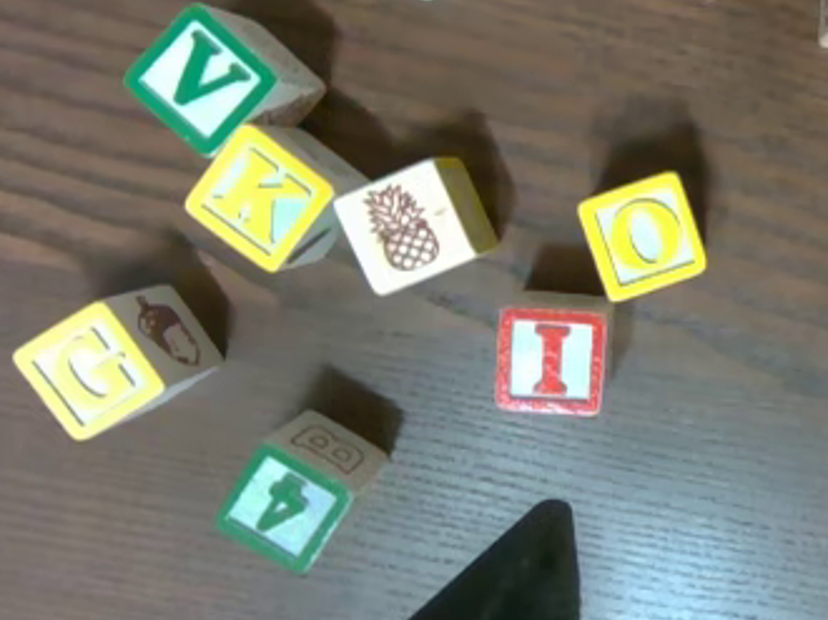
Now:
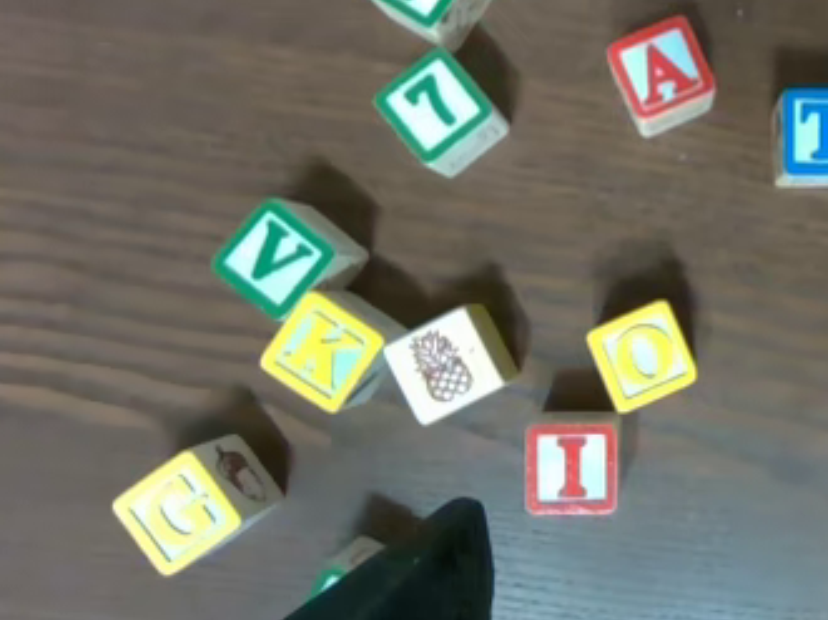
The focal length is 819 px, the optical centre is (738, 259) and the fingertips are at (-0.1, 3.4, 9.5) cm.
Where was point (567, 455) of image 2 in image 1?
[546, 344]
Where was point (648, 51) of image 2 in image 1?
out of view
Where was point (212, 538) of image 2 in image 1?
[131, 403]
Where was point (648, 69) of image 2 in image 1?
out of view
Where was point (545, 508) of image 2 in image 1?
[517, 403]
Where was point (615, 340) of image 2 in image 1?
[612, 215]
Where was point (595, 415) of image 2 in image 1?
[584, 300]
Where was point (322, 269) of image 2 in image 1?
[260, 99]
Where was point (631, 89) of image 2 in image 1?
out of view
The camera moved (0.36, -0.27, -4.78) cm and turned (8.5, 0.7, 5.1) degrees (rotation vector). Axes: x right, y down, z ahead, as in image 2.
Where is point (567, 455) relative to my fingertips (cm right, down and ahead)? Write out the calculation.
In image 1: (546, 344)
Lens distortion: small
Without the rotation = (546, 344) rotated by (-8.5, -0.7, -5.1) degrees = (544, 488)
Disparity in y = 488 - 455 = 33 px
Pixels from centre = 488 - 259 = 229 px
Depth = (focal length * move down - pixels from centre * move ahead) / disparity = (819 * (-0.27) - 229 * (-4.78)) / 33 = (-221.13 - (-1094.62)) / 33 = 873.49 / 33 = 26.5 cm
Right of the camera = (x - centre x) * depth / focal length = (567 - 738) * 26.5 / 819 = -5.5 cm
Down from the camera = (y - centre y) * depth / focal length = (455 - 259) * 26.5 / 819 = 6.3 cm
From the fingertips = (right, down, depth) - fingertips = (-5.5, 6.3, 26.5) - (-0.1, 3.4, 9.5) = (-5.4, 2.9, 17.0) cm
If I closed now, would that point be between the fingertips? no
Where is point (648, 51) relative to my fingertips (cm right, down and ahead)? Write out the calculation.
In image 1: out of view, so can't triangulate
Depth: about 27.9 cm
Right of the camera = (x - centre x) * depth / focal length = (648 - 738) * 27.9 / 819 = -3.1 cm
Down from the camera = (y - centre y) * depth / focal length = (51 - 259) * 27.9 / 819 = -7.1 cm
From the fingertips = (right, down, depth) - fingertips = (-3.1, -7.1, 27.9) - (-0.1, 3.4, 9.5) = (-3.0, -10.5, 18.4) cm
If I closed now, would that point be between the fingertips? no
